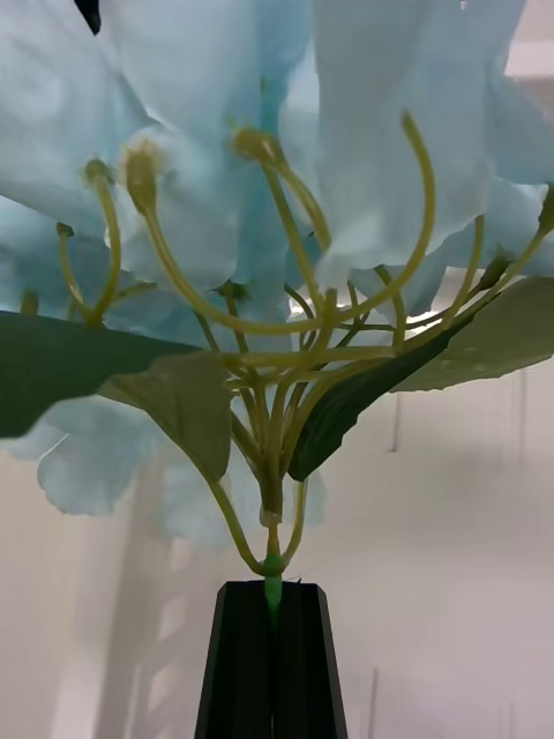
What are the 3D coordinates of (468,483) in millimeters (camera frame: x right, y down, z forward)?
(97, 57, 226)

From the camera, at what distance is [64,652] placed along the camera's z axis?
0.258 metres

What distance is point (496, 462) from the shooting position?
0.225m

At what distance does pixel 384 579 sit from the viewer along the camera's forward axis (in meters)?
0.226

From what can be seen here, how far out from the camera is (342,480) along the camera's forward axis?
0.240 m

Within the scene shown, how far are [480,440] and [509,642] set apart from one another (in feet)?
0.307

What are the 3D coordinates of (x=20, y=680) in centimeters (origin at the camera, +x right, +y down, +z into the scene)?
(-14.6, 18.0, 25.8)

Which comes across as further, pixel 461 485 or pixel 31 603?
pixel 31 603

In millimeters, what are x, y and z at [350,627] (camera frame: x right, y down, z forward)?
(38, 130, 225)

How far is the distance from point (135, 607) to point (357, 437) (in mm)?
140

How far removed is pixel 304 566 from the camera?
0.236m

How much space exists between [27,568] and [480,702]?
0.839ft

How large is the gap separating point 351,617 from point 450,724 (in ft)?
0.202

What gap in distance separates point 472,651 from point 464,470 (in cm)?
8.4

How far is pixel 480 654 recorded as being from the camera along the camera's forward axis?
210mm

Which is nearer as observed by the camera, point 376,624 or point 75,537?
point 376,624

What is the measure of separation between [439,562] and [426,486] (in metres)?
0.037

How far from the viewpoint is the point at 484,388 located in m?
0.234

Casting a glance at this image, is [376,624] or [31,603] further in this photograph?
[31,603]

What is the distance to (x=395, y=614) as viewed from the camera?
0.727ft

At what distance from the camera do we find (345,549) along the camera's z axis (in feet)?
0.764
